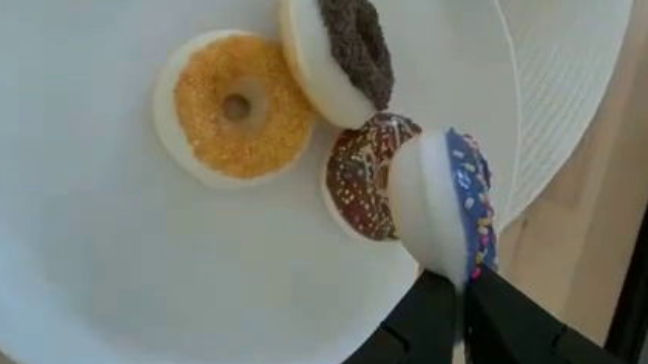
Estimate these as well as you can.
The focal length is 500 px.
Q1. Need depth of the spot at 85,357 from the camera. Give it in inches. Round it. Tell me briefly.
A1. Around 6 in.

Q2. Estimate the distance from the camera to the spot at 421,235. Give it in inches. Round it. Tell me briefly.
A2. I'd estimate 4 in.

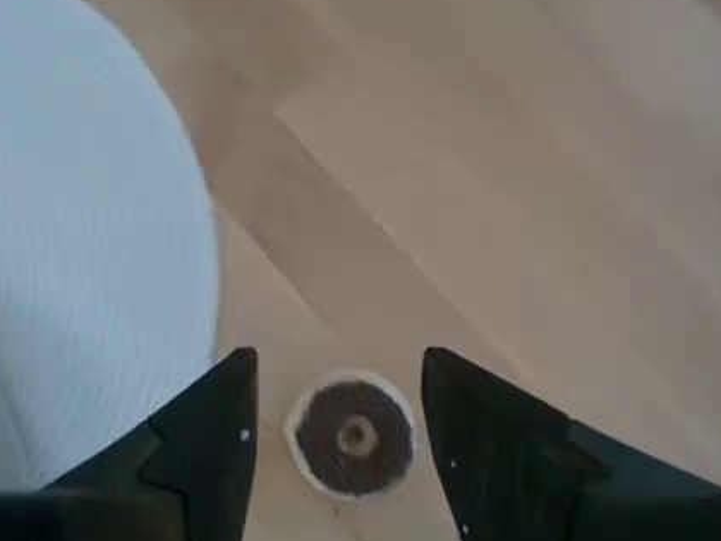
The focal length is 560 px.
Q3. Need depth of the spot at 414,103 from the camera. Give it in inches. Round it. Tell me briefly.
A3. Around 11 in.

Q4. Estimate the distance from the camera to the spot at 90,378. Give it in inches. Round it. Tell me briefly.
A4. I'd estimate 9 in.

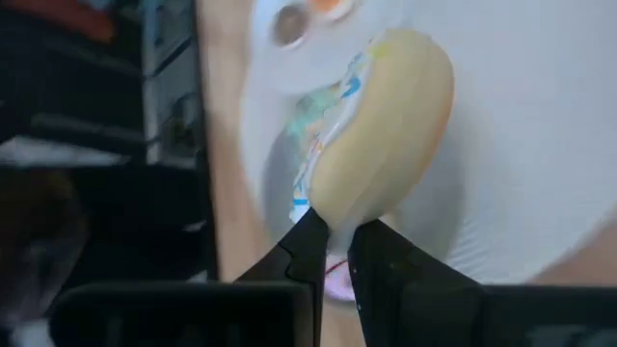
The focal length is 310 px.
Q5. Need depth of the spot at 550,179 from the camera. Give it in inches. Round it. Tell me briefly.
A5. Around 8 in.

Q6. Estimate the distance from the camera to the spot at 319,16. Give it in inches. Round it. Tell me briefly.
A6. I'd estimate 13 in.

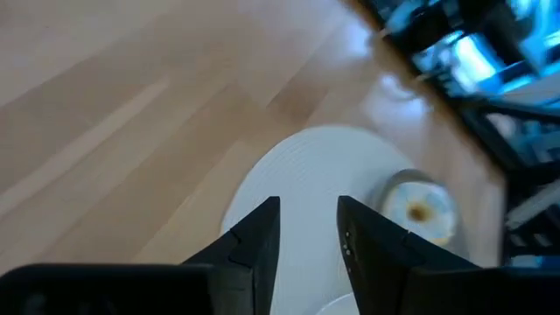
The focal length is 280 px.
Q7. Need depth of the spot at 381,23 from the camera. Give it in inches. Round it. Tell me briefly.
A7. Around 20 in.

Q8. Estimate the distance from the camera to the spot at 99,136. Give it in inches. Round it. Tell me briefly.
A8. I'd estimate 9 in.

